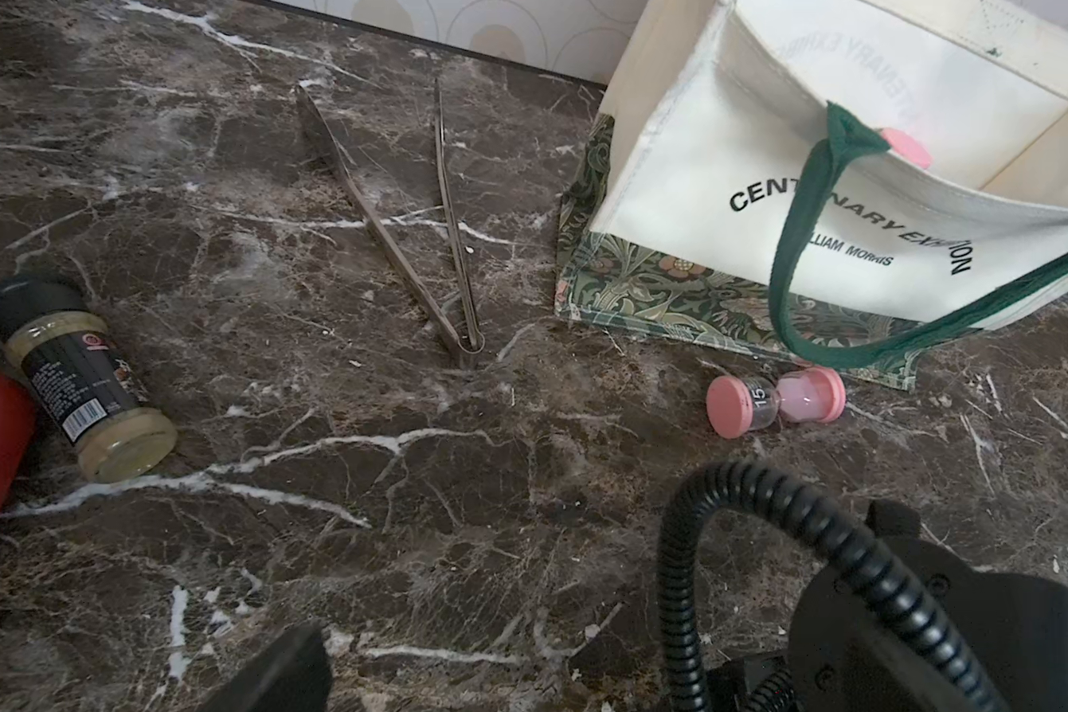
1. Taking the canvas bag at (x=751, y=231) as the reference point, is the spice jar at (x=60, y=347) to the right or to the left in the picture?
Left
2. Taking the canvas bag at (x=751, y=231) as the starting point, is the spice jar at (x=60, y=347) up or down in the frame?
Down
